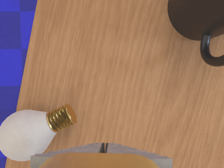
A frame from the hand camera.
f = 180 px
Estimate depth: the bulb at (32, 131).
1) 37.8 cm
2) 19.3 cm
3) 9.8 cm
2)
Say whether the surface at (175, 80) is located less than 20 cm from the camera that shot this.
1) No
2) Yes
1)
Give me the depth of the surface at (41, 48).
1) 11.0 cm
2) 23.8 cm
2)
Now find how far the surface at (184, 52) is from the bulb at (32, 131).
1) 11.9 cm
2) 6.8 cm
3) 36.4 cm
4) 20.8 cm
4)
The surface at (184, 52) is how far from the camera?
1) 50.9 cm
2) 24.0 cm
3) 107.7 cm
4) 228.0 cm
2)
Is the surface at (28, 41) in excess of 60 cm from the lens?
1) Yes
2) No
2)
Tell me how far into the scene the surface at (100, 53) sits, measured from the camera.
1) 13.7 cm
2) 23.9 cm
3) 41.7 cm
2)
